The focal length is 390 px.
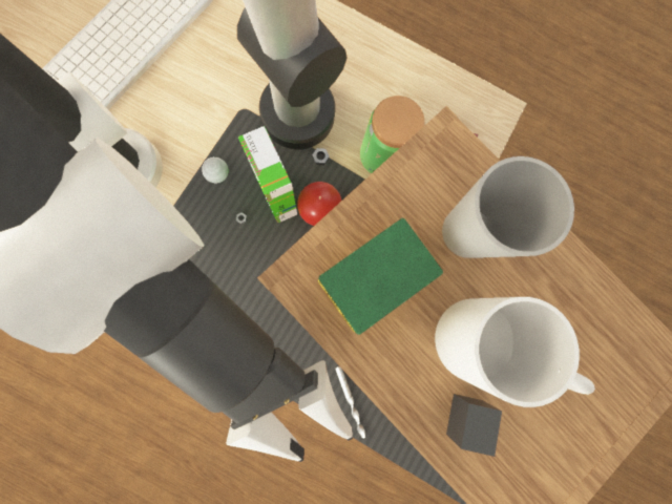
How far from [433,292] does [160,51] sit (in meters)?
0.66

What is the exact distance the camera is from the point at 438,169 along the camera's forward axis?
38.0cm

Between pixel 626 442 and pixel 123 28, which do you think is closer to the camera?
pixel 626 442

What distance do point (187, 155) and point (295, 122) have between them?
0.665ft

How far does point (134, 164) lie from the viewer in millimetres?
636

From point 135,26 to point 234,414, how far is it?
706 mm

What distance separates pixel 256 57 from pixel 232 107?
214mm

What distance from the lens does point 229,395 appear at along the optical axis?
28.4 centimetres

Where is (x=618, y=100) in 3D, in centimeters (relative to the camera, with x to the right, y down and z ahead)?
(116.0, -62.2, 161.2)

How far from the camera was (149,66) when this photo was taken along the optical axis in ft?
2.31

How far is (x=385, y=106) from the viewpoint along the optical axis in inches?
22.50

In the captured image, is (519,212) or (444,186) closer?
(519,212)

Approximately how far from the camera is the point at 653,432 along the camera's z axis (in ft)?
4.73

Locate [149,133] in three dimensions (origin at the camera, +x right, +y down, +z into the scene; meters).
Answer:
(-0.328, -0.208, 0.692)

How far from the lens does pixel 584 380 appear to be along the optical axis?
283 millimetres

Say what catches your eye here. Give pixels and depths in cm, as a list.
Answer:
- cup [511, 212]: 33.7 cm
- mug [511, 349]: 35.7 cm
- keyboard [123, 44]: 69.3 cm

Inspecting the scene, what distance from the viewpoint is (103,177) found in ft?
0.72

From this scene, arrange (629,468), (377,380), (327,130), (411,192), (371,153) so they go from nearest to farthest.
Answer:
(377,380), (411,192), (371,153), (327,130), (629,468)
